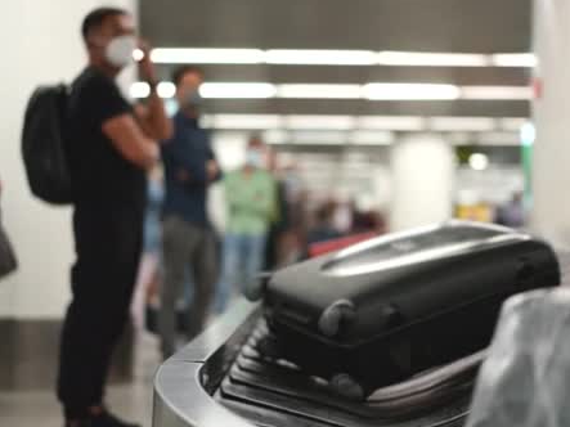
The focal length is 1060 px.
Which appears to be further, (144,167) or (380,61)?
(380,61)

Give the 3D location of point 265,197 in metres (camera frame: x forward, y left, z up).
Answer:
(9.51, 0.17, 0.14)

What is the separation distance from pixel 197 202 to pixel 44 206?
93cm

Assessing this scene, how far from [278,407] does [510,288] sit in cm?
57

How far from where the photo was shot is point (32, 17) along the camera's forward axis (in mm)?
5110

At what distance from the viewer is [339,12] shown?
40.5ft

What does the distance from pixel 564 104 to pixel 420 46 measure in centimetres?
1039

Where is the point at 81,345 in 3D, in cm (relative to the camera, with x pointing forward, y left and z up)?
(369, 70, -46)

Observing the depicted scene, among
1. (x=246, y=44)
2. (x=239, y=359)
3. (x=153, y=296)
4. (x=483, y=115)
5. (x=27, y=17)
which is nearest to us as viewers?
(x=239, y=359)

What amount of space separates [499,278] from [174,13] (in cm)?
1090

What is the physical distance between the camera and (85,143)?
3721 millimetres

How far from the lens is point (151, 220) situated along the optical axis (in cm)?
1059

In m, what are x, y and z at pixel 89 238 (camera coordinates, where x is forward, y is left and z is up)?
(3.68, 0.67, -0.09)

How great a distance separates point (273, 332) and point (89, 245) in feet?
4.21

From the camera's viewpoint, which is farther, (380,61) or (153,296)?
(380,61)

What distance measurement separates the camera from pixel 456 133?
28365 millimetres

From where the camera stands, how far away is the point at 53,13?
5.16m

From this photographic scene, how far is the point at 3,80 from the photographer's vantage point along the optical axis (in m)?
5.00

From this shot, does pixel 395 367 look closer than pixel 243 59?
Yes

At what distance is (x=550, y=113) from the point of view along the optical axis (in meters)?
4.89

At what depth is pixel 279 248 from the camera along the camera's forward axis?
1028 cm

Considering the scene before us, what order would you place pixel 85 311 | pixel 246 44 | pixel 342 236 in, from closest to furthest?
1. pixel 85 311
2. pixel 342 236
3. pixel 246 44

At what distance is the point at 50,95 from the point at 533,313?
2835 millimetres
